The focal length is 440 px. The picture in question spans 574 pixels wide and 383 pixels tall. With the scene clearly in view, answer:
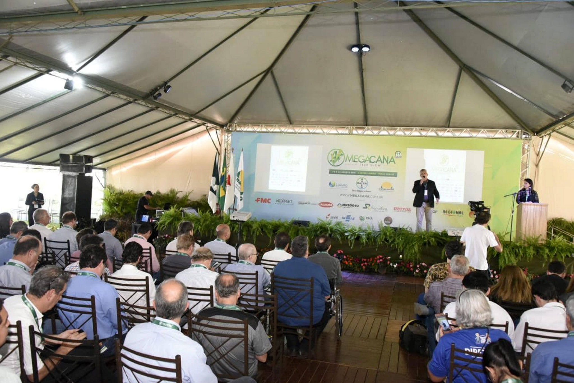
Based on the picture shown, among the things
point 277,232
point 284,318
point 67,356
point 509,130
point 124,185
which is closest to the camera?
point 67,356

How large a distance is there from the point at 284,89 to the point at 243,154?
2.40 metres

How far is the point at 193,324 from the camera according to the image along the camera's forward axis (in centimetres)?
290

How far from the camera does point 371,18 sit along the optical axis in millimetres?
7594

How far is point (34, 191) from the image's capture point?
1055 centimetres

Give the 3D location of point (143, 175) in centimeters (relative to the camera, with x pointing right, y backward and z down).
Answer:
(-482, -1469, -54)

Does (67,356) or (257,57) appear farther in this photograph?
(257,57)

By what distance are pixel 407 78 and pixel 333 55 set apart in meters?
1.79

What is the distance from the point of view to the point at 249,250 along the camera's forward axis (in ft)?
13.8

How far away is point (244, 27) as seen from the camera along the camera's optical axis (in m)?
7.86

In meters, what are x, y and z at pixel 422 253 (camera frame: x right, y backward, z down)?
(2.51, -8.15, 1.15)

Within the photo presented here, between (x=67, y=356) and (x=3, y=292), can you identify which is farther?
(x=3, y=292)

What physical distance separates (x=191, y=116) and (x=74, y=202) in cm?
362

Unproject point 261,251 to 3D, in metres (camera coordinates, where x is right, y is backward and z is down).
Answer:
(-0.54, -9.15, 1.26)

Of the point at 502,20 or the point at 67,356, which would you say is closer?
the point at 67,356

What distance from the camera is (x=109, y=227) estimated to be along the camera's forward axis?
577 centimetres

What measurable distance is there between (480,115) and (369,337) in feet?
25.6

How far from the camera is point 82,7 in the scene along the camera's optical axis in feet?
17.7

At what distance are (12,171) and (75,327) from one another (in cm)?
1047

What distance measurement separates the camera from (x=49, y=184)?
507 inches

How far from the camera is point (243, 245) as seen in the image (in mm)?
4266

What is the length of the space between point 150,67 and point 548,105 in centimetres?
769

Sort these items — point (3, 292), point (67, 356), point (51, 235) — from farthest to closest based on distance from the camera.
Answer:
point (51, 235) → point (3, 292) → point (67, 356)
